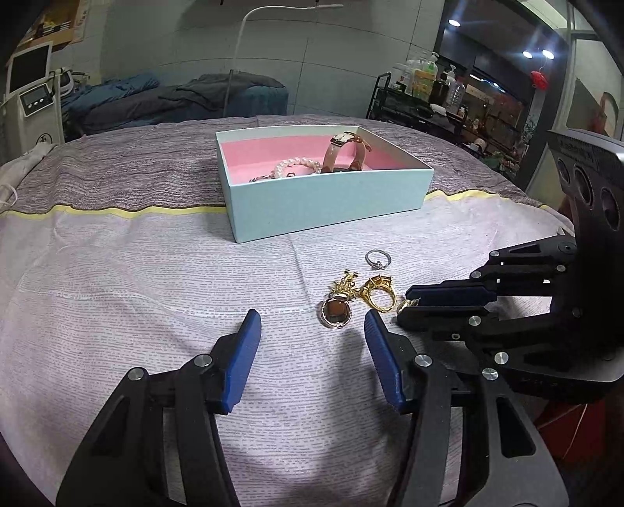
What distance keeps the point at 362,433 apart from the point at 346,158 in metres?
0.32

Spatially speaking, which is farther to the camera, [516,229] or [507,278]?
[516,229]

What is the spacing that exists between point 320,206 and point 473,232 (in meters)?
0.17

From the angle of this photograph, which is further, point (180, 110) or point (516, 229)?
point (180, 110)

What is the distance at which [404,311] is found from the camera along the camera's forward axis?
5.24 inches

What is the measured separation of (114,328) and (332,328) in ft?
0.41

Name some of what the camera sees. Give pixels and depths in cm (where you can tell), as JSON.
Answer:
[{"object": "brown oval pendant", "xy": [336, 314], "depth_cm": 13.6}, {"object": "gold brooch", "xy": [344, 284], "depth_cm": 15.1}, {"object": "silver ring", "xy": [377, 259]}, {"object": "gold ring", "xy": [379, 298]}, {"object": "pale blue box", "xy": [327, 198], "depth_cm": 18.2}, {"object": "pearl bracelet", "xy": [297, 165]}]

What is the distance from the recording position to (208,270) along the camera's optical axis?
0.15 metres

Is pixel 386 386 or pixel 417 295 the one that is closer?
pixel 386 386

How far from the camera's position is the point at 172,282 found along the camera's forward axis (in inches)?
5.15

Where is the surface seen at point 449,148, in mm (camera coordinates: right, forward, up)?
(366, 517, 273)

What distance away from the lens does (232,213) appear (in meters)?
0.16

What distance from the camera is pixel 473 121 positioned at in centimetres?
316.9

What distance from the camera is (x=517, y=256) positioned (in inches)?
4.53

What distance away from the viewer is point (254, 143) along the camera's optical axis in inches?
10.47

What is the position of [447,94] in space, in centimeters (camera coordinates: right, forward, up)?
(56.1, 71.2, 64.5)

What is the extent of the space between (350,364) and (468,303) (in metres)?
0.08

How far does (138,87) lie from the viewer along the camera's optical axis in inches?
40.98
